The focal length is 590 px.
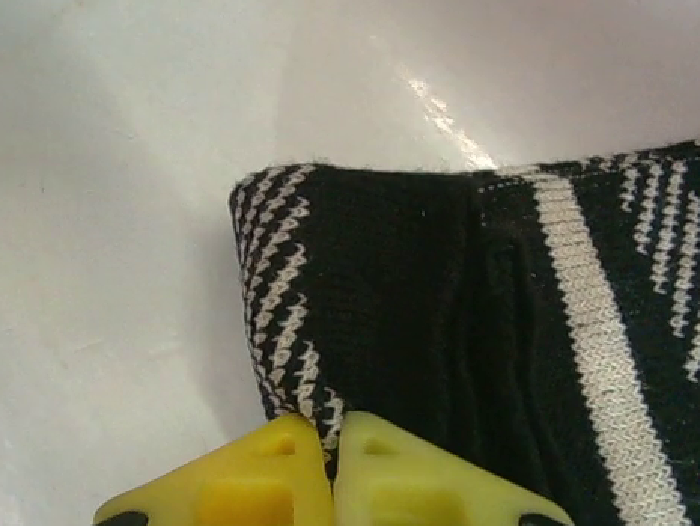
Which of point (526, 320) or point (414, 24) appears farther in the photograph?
point (414, 24)

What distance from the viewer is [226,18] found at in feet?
0.43

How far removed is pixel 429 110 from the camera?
12.6 cm

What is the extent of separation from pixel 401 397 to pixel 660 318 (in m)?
0.05

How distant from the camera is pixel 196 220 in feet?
0.38

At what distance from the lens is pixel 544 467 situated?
9.8 cm

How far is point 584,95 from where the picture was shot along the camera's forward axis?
12.8 cm

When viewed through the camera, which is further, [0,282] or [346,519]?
[0,282]

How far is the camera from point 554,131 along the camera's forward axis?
126mm

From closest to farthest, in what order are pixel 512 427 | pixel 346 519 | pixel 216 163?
pixel 346 519 → pixel 512 427 → pixel 216 163

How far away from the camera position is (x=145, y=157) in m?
0.12

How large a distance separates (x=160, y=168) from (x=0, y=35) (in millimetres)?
51

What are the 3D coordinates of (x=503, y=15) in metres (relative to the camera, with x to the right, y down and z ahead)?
(0.035, -0.056, 0.133)

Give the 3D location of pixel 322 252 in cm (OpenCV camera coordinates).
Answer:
(-0.4, -0.2, 9.6)

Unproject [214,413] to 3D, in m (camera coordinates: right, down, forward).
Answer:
(-0.024, 0.027, 0.106)

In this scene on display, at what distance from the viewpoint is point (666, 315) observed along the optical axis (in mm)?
109

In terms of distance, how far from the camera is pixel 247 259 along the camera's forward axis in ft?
0.33

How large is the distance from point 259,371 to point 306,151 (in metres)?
0.05

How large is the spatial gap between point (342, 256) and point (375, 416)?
1.00 inches

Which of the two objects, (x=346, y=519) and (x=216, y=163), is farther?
(x=216, y=163)

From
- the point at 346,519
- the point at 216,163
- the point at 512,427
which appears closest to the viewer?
the point at 346,519

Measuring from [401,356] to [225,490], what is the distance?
0.120 ft
